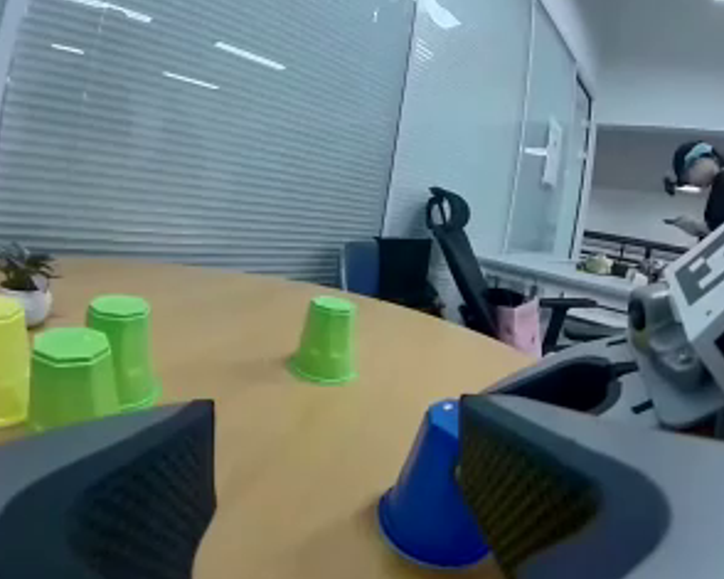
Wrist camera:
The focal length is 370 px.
viewer distance to the spot at (x=486, y=449) - 9.0 centimeters
camera-to-blue cup at (x=434, y=489) distance - 18.8 centimeters
line length the spot at (x=161, y=1) to the blue cup at (x=434, y=489) - 92.1 centimeters
camera range to the spot at (x=427, y=28) - 114.3 centimeters
